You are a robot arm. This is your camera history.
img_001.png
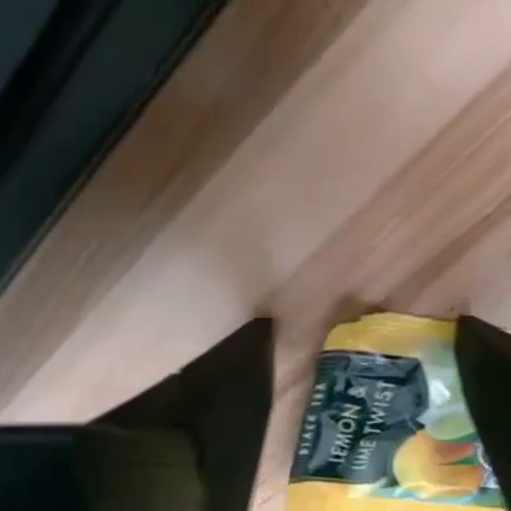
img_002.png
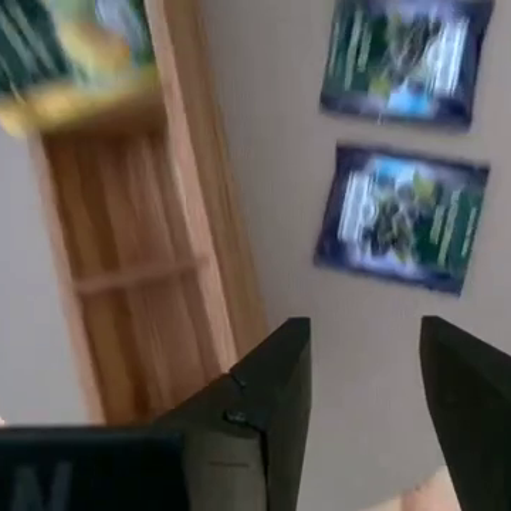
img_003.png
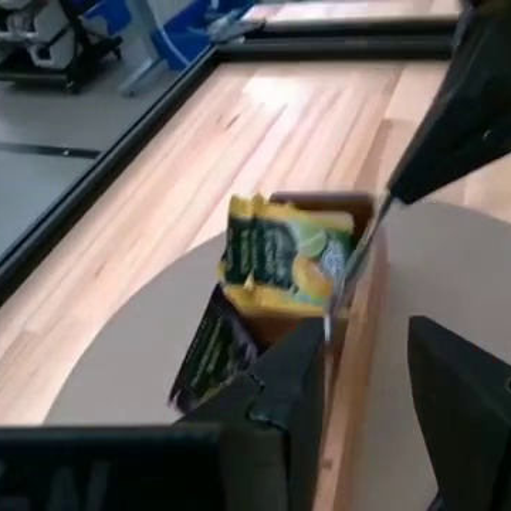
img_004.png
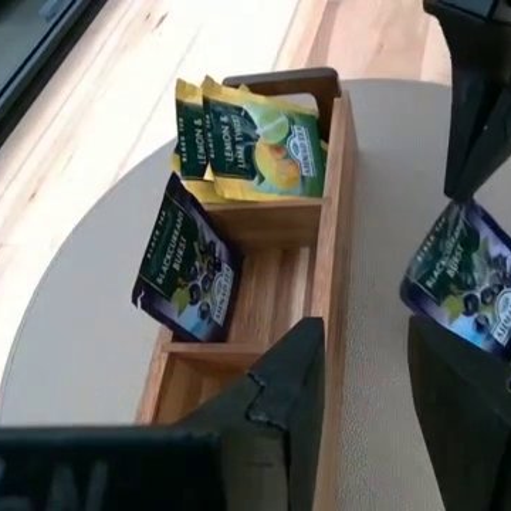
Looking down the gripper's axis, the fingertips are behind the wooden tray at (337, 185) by 14.1 cm.
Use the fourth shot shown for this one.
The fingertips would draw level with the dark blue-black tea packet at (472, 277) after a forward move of 10.2 cm.
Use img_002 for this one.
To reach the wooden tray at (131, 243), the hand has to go left.
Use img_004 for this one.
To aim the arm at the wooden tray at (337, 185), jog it 0.5 cm to the left and 1.0 cm up.
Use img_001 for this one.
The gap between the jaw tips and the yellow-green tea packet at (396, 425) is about 2.1 cm.
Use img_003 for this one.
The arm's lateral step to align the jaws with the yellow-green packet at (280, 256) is 3.7 cm to the left.
